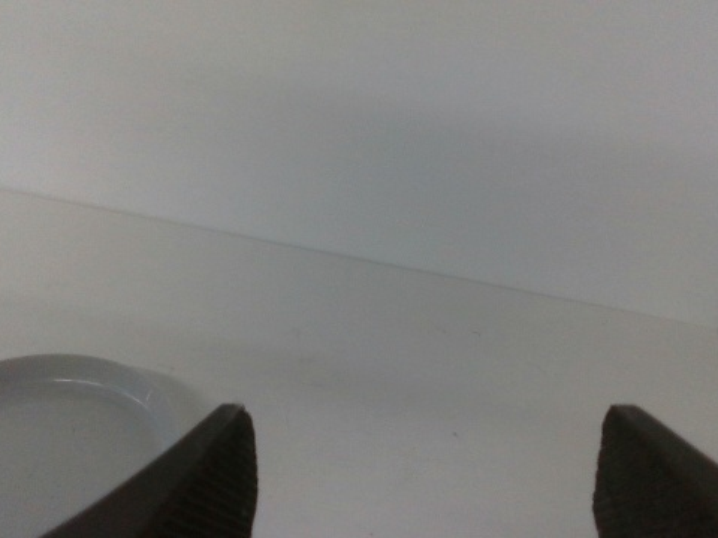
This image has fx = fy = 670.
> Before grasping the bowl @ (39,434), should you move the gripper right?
Nope.
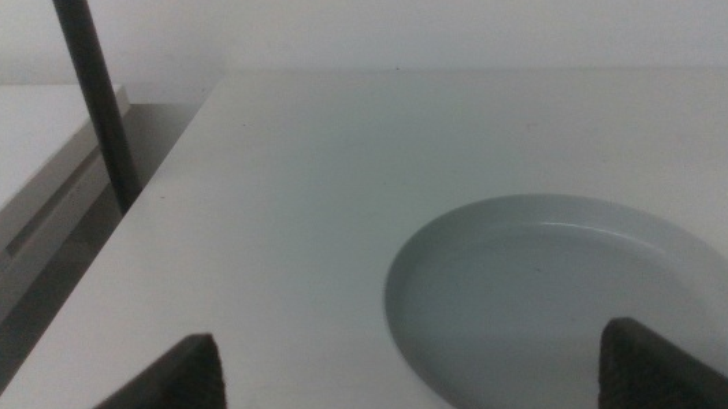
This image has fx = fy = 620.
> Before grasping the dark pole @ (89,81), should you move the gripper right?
Nope.
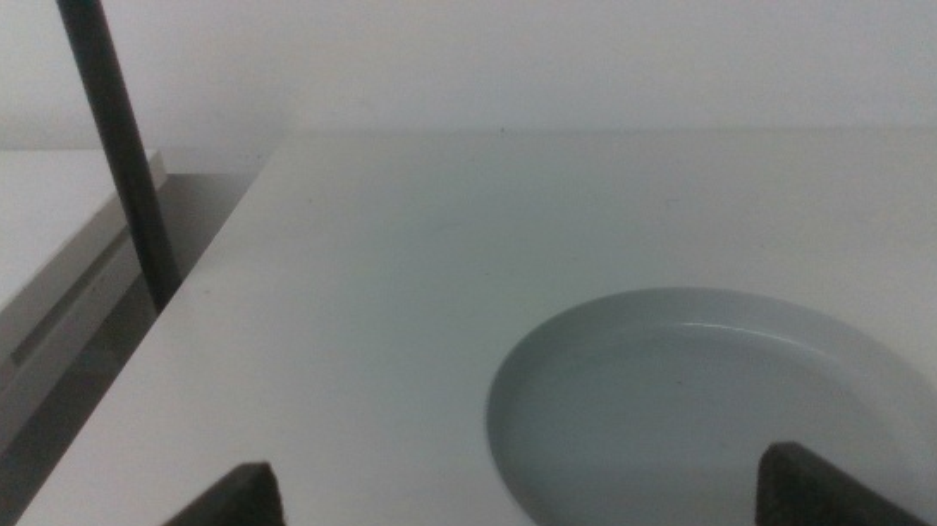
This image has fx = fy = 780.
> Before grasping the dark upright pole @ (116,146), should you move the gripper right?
Nope.
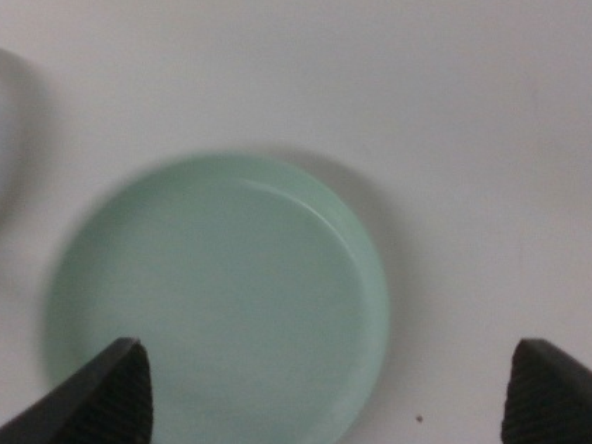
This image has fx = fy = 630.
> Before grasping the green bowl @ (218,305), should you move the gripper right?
Nope.
